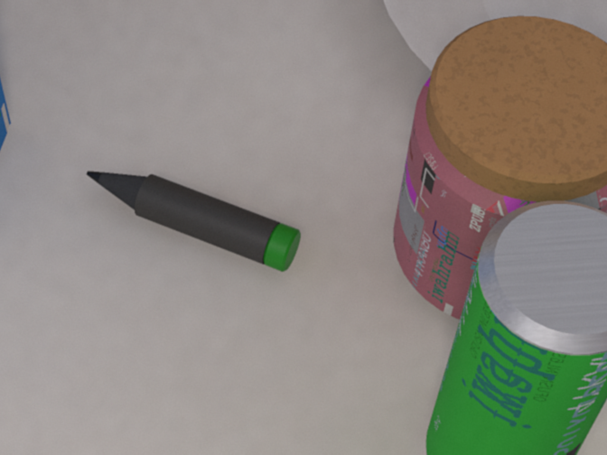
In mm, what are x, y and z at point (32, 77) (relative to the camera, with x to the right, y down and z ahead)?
(-124, -68, 577)

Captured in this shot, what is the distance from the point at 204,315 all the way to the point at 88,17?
17.2 centimetres

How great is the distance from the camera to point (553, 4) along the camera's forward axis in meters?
0.610

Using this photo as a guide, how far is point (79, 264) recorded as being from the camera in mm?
523

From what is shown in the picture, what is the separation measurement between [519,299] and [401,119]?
219mm

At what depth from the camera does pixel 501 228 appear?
1.246 feet

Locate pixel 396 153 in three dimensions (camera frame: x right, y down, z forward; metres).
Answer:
(0.041, -0.033, 0.562)

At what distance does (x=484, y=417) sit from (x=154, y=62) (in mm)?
256

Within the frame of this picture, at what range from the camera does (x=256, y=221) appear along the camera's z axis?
516mm

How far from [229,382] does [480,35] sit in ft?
0.536

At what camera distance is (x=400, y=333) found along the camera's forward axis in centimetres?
51.1

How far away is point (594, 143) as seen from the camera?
43.9 cm

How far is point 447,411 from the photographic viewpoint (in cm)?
43.5

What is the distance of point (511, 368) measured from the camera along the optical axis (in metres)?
0.379

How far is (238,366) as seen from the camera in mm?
500

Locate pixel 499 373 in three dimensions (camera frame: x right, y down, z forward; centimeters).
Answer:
(5.9, 4.4, 38.5)

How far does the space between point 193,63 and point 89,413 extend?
180 millimetres
